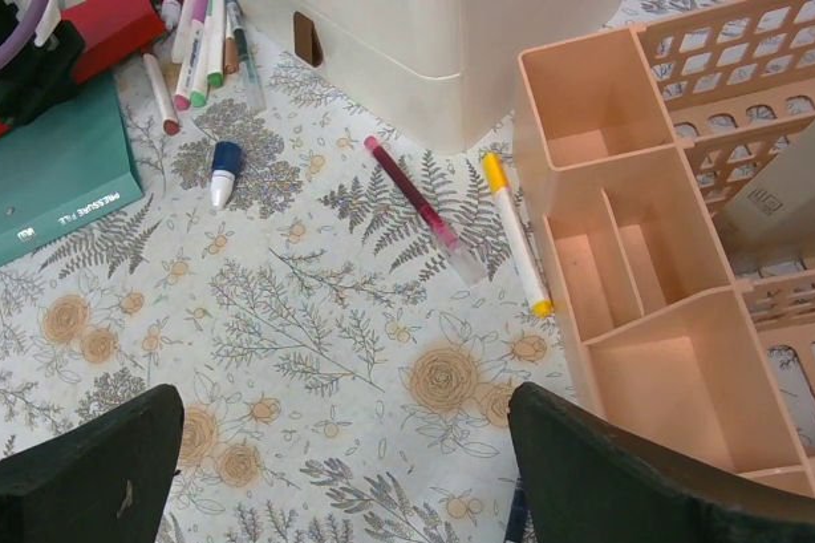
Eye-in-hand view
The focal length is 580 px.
Which way, left or right, should a helper shove the teal folder near (47, 179), as seen by the camera, so the gap between it and the gripper shrinks? -> Right
After rotating the image a quarter turn to the left, would the teal folder near (47, 179) sit above or below the purple pen near (465, 266)? -> Below
